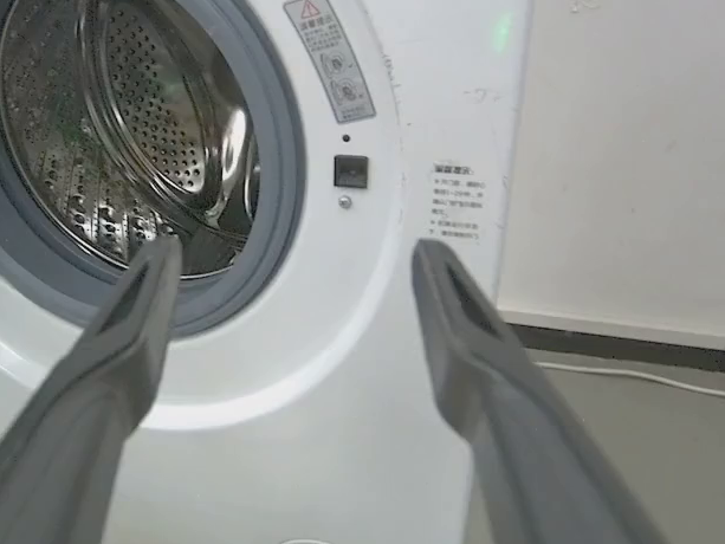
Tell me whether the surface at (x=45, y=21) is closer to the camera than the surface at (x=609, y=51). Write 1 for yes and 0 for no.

1

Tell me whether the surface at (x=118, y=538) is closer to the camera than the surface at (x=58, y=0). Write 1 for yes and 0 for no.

0

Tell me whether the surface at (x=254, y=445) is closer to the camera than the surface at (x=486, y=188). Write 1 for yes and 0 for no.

0

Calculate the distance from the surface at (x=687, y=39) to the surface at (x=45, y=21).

73.5 cm

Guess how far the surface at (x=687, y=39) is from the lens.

76.0 cm

